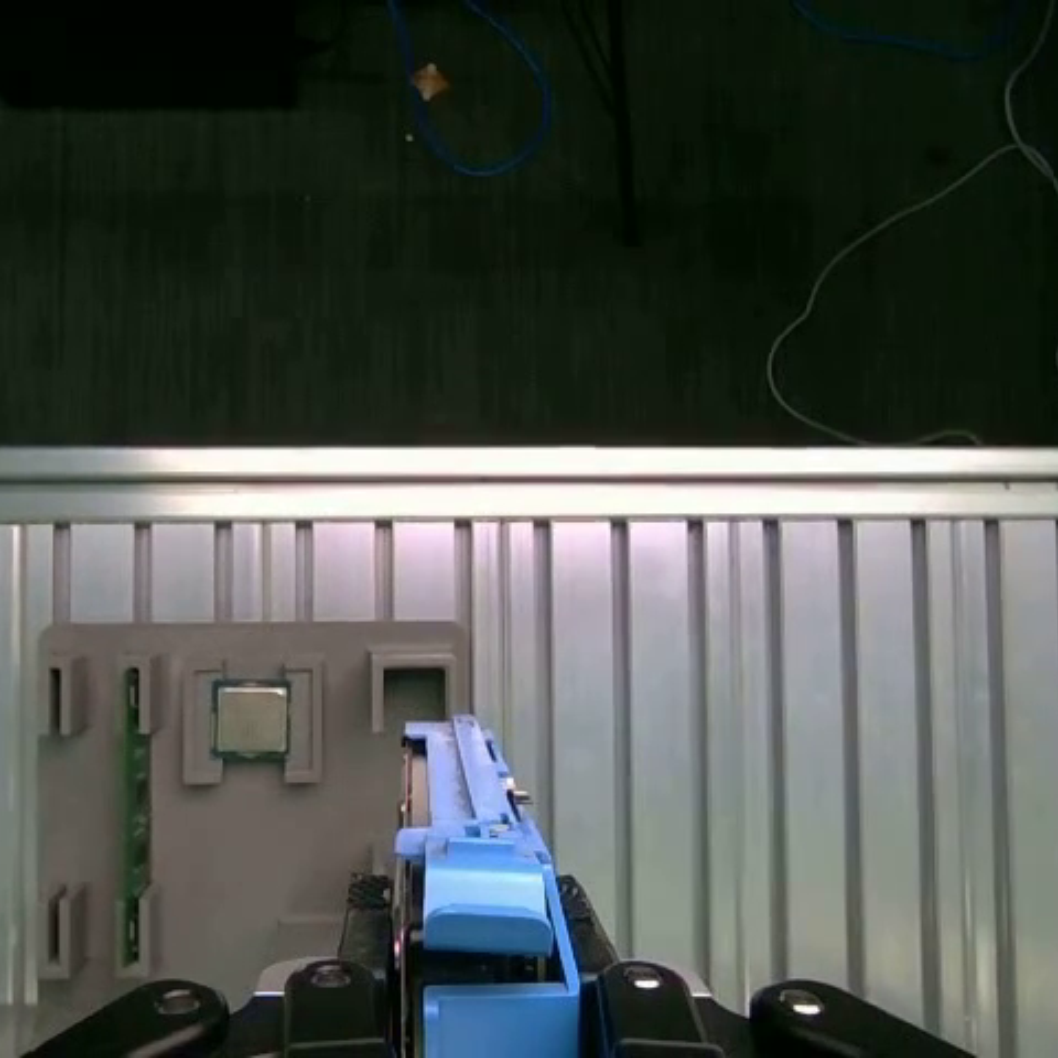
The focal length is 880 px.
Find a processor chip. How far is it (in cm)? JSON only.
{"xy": [250, 710], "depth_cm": 40.7}
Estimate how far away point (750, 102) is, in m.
1.31
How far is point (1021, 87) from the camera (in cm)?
133.4
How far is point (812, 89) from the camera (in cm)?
131.5
